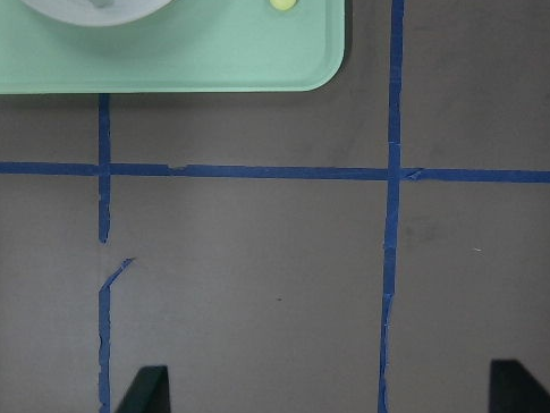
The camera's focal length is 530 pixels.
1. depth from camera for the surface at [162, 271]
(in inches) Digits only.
18.1
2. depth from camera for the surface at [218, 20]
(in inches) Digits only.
16.9
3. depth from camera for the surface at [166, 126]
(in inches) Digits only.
17.5
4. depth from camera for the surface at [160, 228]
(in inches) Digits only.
17.9
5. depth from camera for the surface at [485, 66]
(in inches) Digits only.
16.7
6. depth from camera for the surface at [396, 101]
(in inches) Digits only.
17.0
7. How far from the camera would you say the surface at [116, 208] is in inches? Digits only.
17.9
